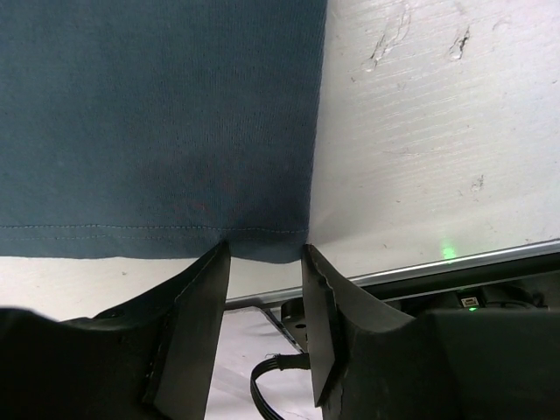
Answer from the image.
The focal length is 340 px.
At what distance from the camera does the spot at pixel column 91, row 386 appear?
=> 0.048 m
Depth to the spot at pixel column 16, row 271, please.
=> 0.161 m
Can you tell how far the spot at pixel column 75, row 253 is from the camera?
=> 0.149 m
